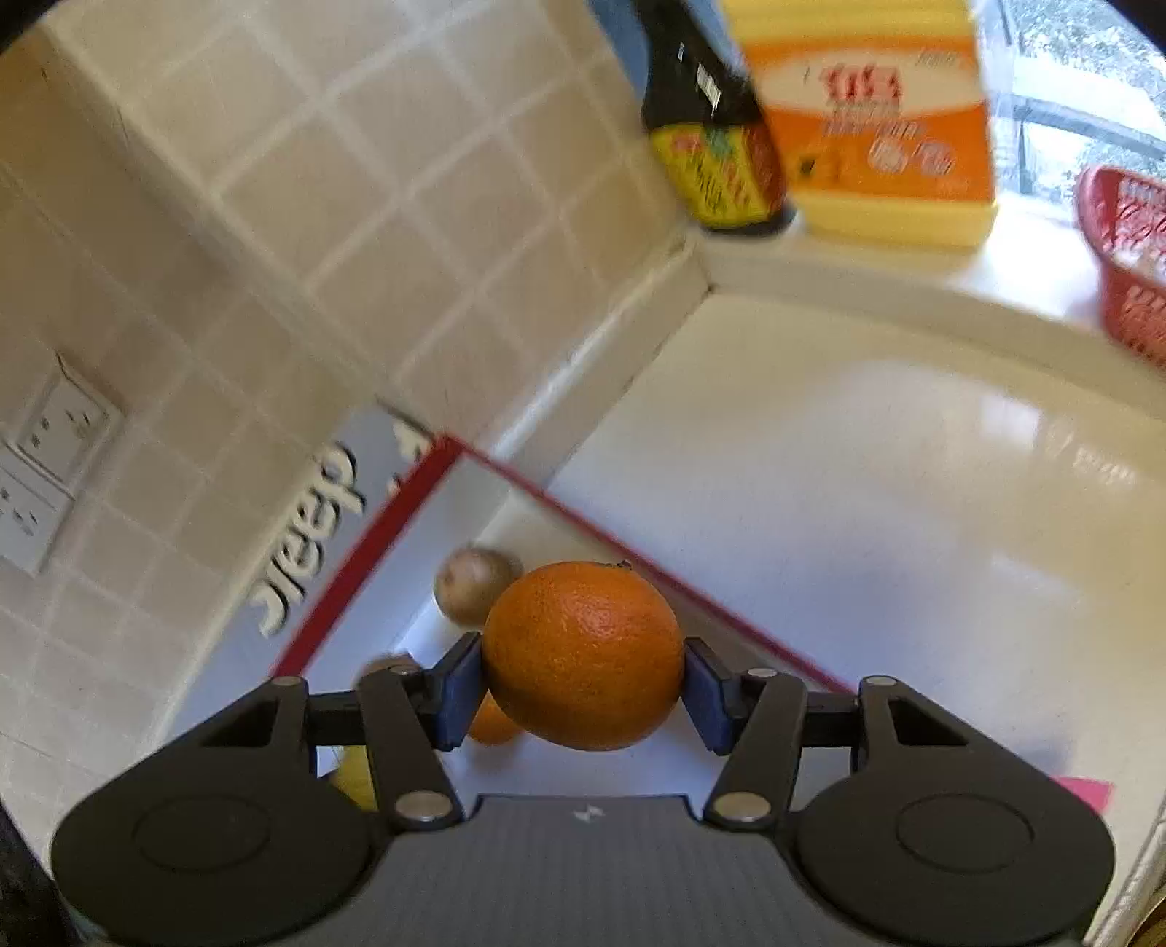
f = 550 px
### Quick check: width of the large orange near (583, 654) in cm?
4.7

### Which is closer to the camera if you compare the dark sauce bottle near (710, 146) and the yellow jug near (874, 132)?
yellow jug

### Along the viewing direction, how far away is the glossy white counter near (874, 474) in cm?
26.1

